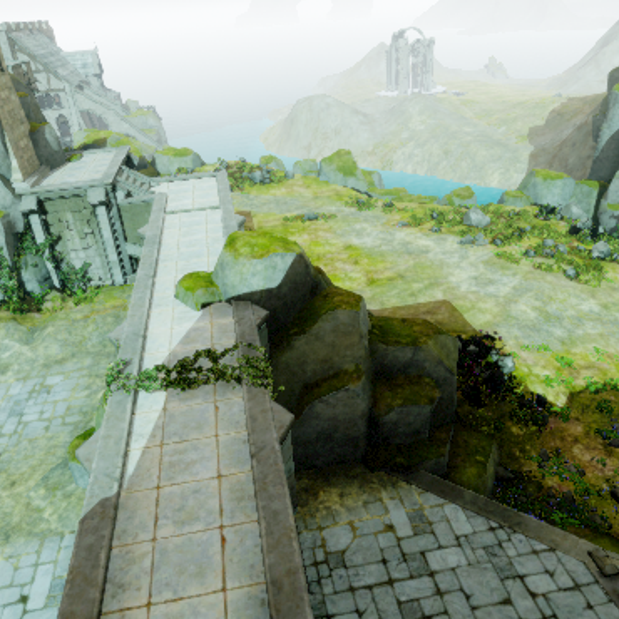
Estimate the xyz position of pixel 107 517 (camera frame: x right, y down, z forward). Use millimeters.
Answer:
(-4021, 4112, 10724)

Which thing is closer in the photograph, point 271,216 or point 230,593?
point 230,593

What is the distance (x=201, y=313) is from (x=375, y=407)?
6.60 m

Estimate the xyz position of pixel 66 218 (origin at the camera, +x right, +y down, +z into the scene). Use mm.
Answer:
(-13295, -5013, 28492)

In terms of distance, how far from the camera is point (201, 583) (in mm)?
9710

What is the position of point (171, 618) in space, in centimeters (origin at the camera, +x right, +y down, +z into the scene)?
(-234, 516, 920)

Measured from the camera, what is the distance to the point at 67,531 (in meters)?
16.6

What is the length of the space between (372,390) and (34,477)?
12025 millimetres

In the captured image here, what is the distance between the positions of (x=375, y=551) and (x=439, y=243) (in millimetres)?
21627

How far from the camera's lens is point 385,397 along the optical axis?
18025mm

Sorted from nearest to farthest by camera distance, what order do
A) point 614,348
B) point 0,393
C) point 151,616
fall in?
point 151,616 < point 0,393 < point 614,348

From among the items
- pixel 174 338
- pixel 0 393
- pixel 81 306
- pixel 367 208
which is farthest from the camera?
pixel 367 208

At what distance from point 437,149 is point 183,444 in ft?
215

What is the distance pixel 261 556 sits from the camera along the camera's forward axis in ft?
33.2

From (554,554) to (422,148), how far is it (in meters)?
64.0

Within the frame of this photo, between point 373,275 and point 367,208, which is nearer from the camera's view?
point 373,275

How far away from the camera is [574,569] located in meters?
14.8

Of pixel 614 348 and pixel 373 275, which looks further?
pixel 373 275

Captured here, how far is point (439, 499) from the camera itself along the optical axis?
16946mm

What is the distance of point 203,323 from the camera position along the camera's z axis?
17.4 m

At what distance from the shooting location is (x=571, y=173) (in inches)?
2338

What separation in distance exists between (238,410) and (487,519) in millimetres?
8299

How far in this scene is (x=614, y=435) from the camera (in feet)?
66.5
